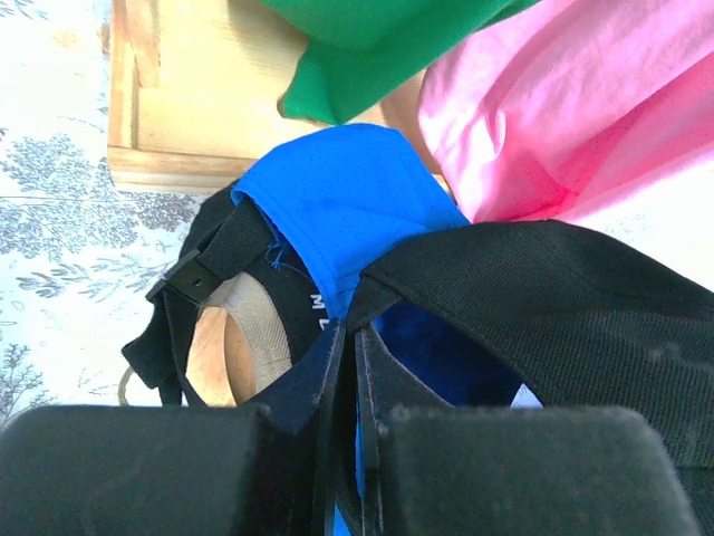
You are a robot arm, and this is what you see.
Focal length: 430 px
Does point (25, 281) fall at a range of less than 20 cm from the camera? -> No.
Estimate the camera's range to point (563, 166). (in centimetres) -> 41 cm.
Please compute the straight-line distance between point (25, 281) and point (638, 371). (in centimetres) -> 39 cm.
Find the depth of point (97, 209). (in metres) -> 0.35 m.
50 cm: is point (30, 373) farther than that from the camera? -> No.
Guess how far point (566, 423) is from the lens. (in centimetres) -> 3 cm.
